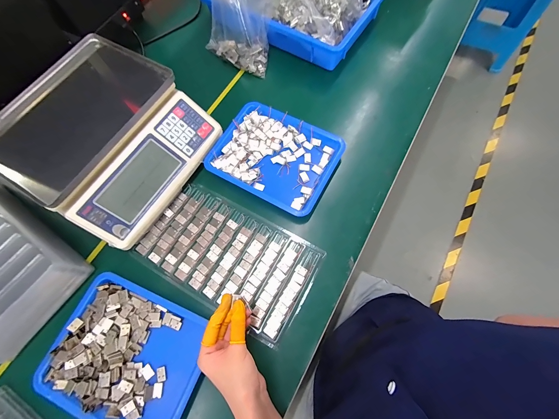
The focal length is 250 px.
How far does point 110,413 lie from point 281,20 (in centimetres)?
75.5

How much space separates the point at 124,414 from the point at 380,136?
24.08 inches

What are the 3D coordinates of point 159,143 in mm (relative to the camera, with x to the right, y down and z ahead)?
(-205, -112, 429)

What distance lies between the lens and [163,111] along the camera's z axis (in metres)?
0.429

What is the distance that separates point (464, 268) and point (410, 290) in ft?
2.019

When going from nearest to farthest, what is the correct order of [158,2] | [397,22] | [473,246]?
[397,22]
[158,2]
[473,246]

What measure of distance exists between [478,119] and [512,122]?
0.199 meters

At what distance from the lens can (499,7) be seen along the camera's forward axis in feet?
4.634

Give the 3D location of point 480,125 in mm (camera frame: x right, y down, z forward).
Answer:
(1079, -453, 1354)

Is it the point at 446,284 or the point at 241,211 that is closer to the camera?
the point at 241,211

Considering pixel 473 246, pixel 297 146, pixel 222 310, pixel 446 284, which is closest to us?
pixel 222 310

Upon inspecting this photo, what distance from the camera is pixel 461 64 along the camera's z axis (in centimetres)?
155.1

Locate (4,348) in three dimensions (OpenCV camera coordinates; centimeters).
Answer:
(-39.7, 20.1, 36.3)

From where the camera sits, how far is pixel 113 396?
352 millimetres

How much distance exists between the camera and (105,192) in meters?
0.396

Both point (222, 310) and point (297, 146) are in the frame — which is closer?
point (222, 310)

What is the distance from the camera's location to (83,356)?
0.369m

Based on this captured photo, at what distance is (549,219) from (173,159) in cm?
174.7

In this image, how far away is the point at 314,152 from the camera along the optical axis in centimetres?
48.1

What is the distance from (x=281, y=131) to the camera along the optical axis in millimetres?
490

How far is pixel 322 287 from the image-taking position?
40.1 cm

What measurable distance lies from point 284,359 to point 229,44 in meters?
0.651

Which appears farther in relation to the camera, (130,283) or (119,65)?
(119,65)
